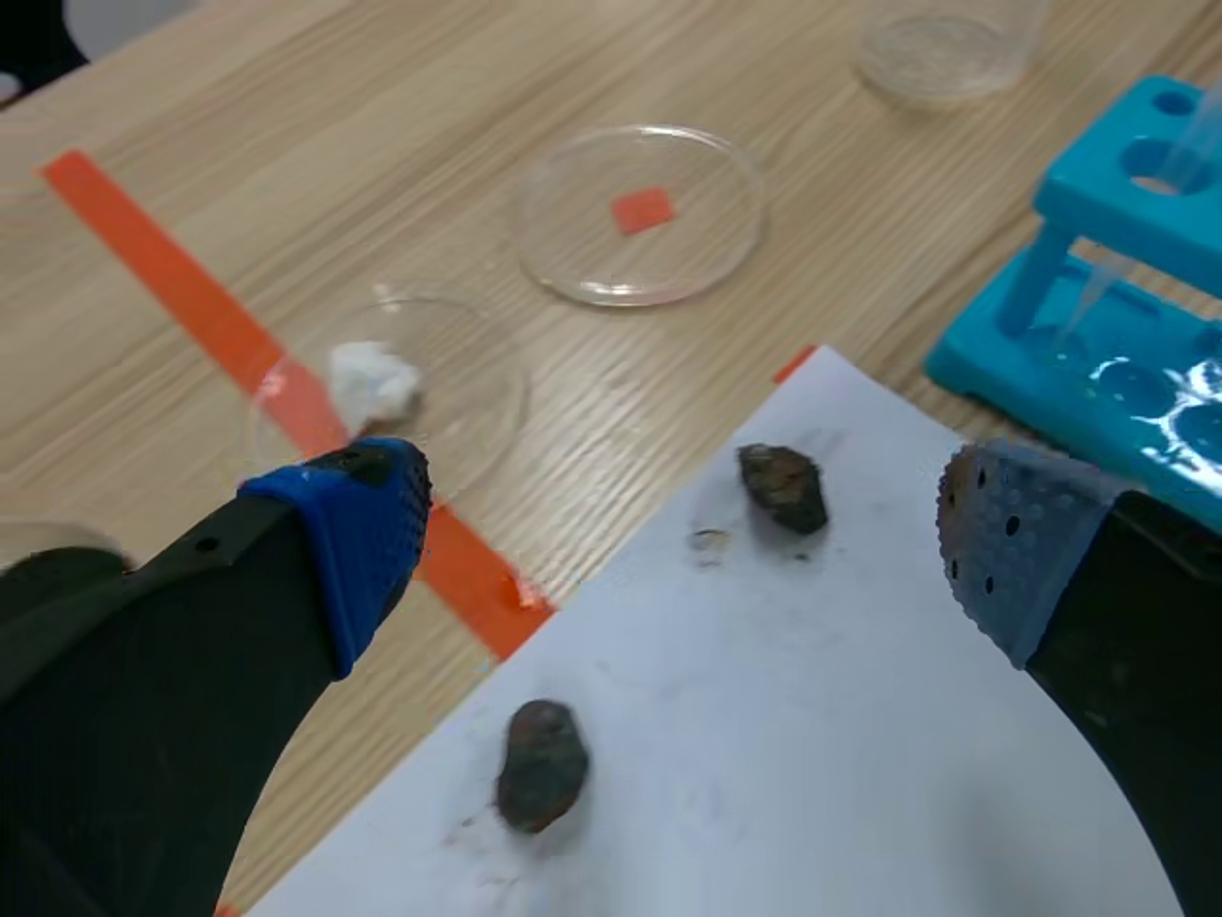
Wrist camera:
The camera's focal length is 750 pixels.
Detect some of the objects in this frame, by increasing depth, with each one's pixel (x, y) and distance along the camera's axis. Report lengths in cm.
dark brown rock: [547, 765], 16.3 cm
white paper sheet: [776, 726], 18.0 cm
dark brown rock: [783, 482], 19.1 cm
blue test tube rack: [1135, 390], 20.1 cm
orange tape strip: [480, 587], 20.7 cm
clear petri dish: [21, 539], 23.0 cm
white cotton ball: [367, 383], 23.1 cm
clear petri dish: [468, 409], 23.9 cm
clear petri dish: [634, 214], 27.6 cm
clear plastic cup: [927, 50], 29.6 cm

